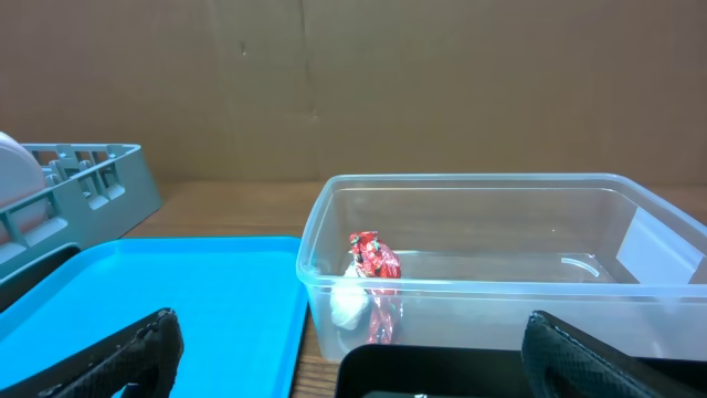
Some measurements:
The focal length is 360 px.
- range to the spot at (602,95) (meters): 0.522
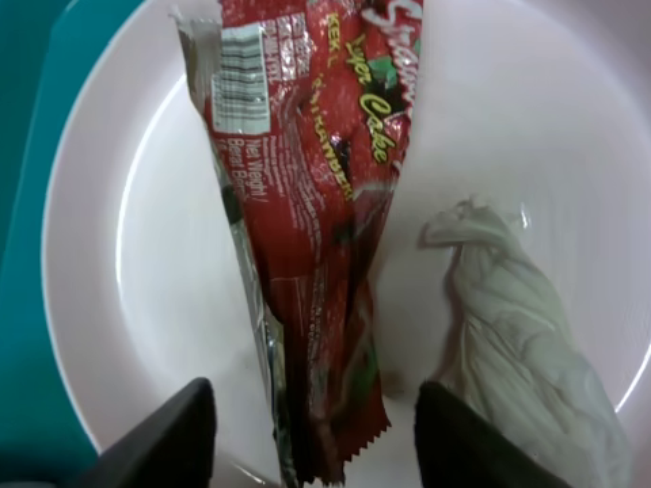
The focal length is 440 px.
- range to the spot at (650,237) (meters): 0.116
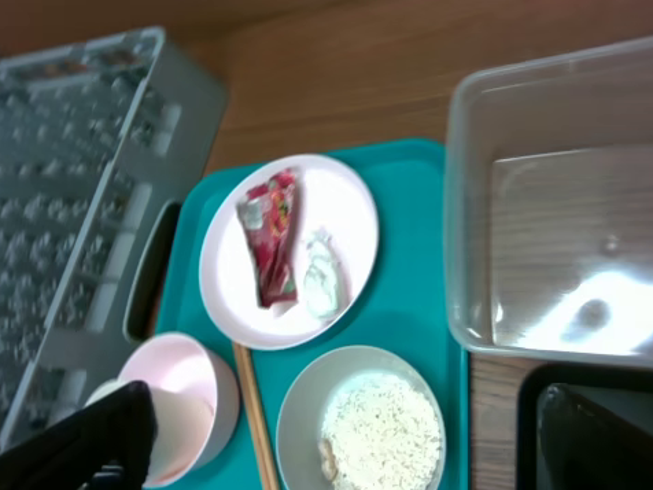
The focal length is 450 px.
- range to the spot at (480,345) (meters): 0.243
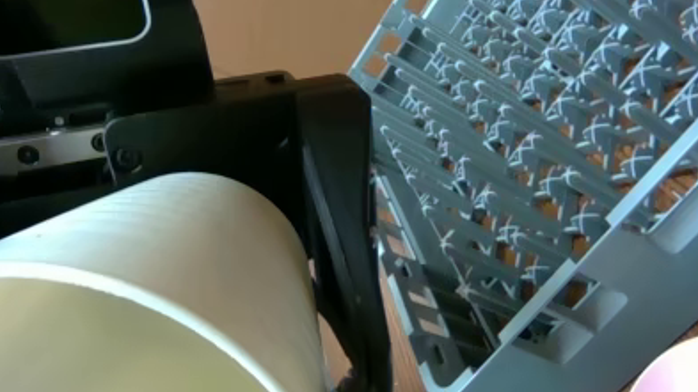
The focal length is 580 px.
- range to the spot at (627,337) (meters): 0.358
